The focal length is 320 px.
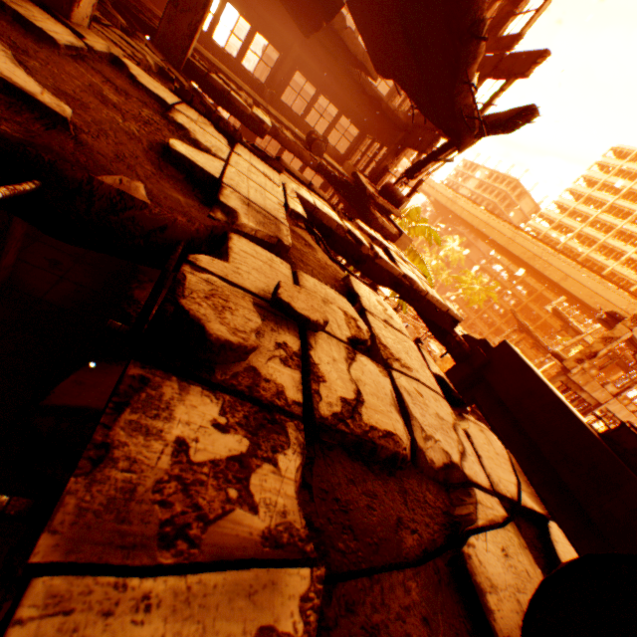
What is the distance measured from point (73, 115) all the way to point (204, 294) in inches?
49.1

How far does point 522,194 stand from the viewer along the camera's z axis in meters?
75.5

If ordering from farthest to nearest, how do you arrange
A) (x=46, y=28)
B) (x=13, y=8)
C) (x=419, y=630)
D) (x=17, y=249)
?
(x=17, y=249)
(x=46, y=28)
(x=13, y=8)
(x=419, y=630)

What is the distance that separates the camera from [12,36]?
174 cm

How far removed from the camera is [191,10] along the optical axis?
19.9 feet

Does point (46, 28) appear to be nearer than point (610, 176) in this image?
Yes

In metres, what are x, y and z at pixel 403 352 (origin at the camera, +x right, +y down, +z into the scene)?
(0.54, 0.22, 2.02)

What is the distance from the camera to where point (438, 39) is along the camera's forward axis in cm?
428

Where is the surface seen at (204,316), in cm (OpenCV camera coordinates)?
(-31, -1, 87)

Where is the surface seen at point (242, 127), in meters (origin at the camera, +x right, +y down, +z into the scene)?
(-3.77, -9.43, 15.77)

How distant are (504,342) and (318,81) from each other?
15370 millimetres

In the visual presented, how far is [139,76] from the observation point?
2713 mm

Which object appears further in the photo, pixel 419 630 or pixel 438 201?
pixel 438 201

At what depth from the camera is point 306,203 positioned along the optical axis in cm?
386

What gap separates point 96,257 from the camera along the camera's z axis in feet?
16.8

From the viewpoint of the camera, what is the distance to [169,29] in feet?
20.2

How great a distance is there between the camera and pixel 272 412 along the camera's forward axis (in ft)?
3.10

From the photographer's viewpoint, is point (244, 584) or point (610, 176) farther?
point (610, 176)

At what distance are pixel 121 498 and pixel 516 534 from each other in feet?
4.98

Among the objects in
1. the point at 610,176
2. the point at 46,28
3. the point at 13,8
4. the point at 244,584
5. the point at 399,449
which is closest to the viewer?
the point at 244,584

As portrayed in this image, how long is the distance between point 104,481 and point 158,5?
18367 mm

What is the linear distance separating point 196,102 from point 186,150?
1.59 metres

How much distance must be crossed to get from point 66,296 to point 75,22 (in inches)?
120
